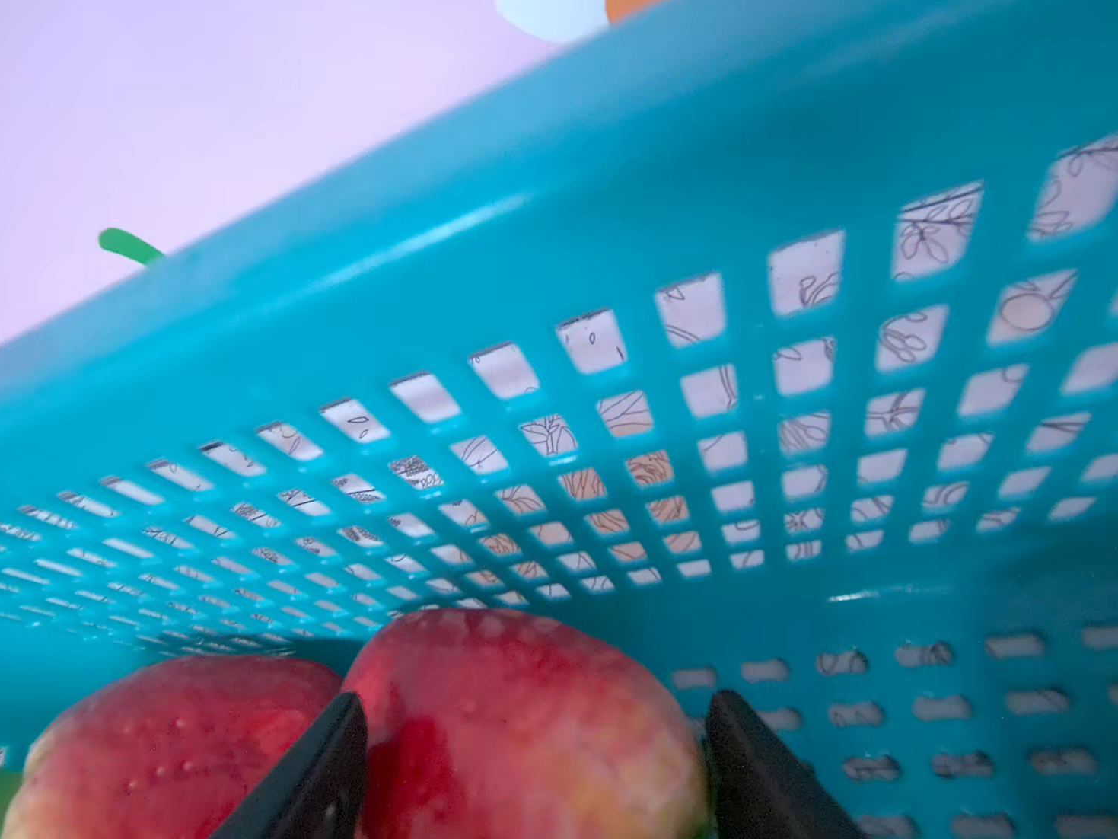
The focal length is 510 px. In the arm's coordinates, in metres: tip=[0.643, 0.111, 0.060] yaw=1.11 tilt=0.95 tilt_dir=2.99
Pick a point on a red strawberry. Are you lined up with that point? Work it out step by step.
Red strawberry: pixel (147, 761)
Where the gripper would land if it went straight down: (532, 723)
Offset right in the image ≈ -0.096 m
Offset up in the image ≈ -0.010 m
Image right, in the arm's axes = (cos(yaw), sin(yaw)) = (cos(1.11), sin(1.11)) = (0.445, 0.896)
Image up, in the arm's axes = (-sin(yaw), cos(yaw)) = (-0.896, 0.445)
Move = offset right · image right + offset up · image up = -0.096 · (0.445, 0.896) + (-0.010) · (-0.896, 0.445) = (-0.034, -0.090) m
Target = tip + move = (0.643, 0.111) + (-0.034, -0.090) = (0.609, 0.021) m
Length of the move = √((-0.034)² + (-0.090)²) = 0.096 m
Lined up (within 0.02 m)? 0.096 ≥ 0.02, so no
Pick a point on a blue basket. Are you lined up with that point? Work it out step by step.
Blue basket: pixel (883, 231)
Where the gripper would land if it went straight down: (532, 723)
Offset right in the image ≈ 0.058 m
Offset up in the image ≈ 0.041 m
Image right, in the arm's axes = (cos(yaw), sin(yaw)) = (cos(1.11), sin(1.11)) = (0.445, 0.896)
Image up, in the arm's axes = (-sin(yaw), cos(yaw)) = (-0.896, 0.445)
Move = offset right · image right + offset up · image up = 0.058 · (0.445, 0.896) + 0.041 · (-0.896, 0.445) = (-0.011, 0.070) m
Target = tip + move = (0.643, 0.111) + (-0.011, 0.070) = (0.632, 0.181) m
Length of the move = √((-0.011)² + 0.070²) = 0.071 m
Lined up (within 0.02 m)? 0.071 ≥ 0.02, so no
